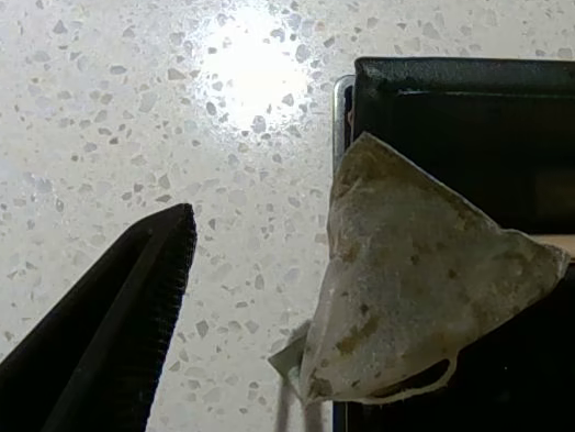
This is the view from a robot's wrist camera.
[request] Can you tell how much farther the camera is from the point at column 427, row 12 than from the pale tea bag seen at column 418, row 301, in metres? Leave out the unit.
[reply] 0.100
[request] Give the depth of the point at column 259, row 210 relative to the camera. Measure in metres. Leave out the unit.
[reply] 0.210
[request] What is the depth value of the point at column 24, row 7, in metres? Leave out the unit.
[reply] 0.223
